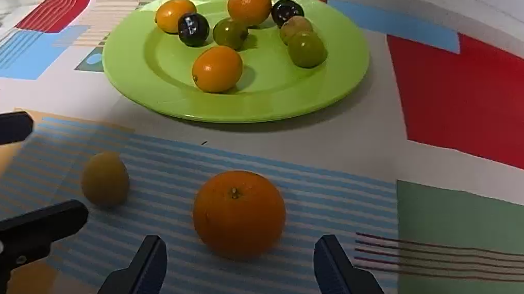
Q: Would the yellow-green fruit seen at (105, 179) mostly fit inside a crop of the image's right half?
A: no
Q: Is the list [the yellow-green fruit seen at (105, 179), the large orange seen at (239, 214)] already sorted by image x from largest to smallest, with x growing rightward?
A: no
